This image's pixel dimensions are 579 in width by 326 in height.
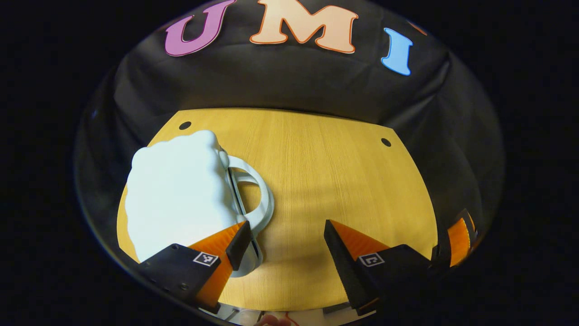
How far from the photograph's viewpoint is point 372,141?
0.489m

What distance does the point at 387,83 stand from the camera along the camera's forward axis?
33.6 centimetres

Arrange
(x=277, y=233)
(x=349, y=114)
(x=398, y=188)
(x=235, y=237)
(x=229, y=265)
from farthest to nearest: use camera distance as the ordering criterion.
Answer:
(x=349, y=114)
(x=398, y=188)
(x=277, y=233)
(x=235, y=237)
(x=229, y=265)

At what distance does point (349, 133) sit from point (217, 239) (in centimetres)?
52.8

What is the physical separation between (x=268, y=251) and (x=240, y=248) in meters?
0.151

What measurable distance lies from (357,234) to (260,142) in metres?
0.355

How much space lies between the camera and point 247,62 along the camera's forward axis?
1.117ft

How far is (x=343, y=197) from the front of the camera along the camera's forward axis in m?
0.323

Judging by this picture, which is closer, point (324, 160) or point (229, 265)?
point (229, 265)

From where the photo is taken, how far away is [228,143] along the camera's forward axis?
38.2 centimetres

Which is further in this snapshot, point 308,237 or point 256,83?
point 256,83

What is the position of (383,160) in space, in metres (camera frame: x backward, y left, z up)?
(-0.433, -0.330, 0.014)

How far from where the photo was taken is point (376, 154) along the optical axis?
1.461 ft

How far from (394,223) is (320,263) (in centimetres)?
21.7

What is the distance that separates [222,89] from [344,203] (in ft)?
1.880

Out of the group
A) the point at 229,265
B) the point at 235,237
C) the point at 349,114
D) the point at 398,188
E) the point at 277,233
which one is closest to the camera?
the point at 229,265

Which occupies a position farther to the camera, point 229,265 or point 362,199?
point 362,199

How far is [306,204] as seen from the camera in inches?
11.80

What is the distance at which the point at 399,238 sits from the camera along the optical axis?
234 millimetres

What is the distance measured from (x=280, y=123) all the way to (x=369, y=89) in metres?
0.341

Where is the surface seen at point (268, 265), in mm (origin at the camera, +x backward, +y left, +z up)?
(-205, 40, -211)

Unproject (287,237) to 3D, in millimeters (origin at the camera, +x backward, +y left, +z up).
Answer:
(-248, 6, -159)

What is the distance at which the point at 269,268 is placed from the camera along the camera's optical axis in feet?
0.656
